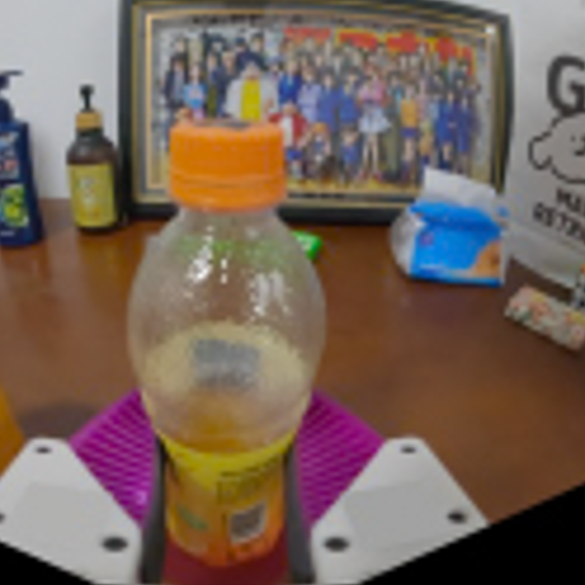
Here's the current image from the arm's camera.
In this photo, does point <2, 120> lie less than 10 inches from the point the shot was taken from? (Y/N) N
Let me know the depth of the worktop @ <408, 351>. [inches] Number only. 14.6
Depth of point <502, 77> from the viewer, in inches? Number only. 21.6
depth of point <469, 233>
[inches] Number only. 18.4
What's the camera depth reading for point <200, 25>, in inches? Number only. 19.7
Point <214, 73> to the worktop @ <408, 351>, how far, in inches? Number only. 18.0
